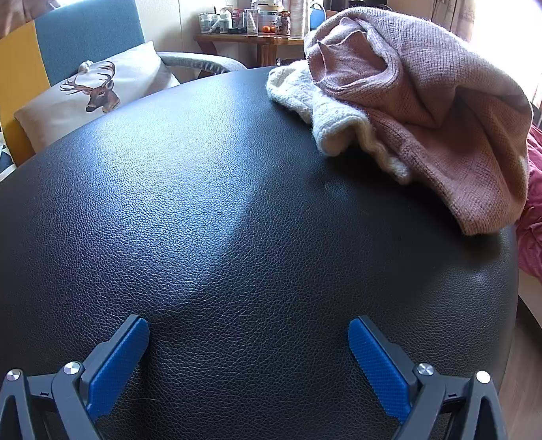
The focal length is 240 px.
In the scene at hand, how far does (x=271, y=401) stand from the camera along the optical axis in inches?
3.49

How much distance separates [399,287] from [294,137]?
16.9 centimetres

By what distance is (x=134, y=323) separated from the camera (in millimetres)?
92

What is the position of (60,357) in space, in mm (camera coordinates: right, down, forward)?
(-118, 75, 82)

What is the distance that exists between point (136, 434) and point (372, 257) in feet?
0.552

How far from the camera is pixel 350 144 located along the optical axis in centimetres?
21.3

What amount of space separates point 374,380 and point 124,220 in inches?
6.97

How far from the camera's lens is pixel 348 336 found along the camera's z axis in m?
0.110

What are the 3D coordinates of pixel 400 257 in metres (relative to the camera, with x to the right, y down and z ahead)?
(0.090, 0.023, 0.149)

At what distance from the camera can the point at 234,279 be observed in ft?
0.425

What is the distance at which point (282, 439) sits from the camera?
0.076m

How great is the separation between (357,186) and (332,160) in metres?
0.037

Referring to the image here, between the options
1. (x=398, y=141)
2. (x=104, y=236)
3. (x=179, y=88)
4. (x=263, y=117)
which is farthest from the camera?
(x=179, y=88)

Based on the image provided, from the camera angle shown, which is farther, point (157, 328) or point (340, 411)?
point (157, 328)

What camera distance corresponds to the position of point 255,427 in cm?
7.9

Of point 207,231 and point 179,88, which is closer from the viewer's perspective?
point 207,231

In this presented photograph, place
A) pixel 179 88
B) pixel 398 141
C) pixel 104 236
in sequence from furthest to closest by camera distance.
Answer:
pixel 179 88
pixel 398 141
pixel 104 236

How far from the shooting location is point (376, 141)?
0.643ft

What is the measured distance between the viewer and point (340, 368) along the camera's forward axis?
0.101 meters

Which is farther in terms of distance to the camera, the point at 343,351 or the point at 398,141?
the point at 398,141

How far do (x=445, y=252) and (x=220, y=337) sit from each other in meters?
0.174

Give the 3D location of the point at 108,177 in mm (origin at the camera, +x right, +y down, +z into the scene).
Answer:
(-143, -42, 181)

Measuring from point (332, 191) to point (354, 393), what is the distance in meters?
0.141
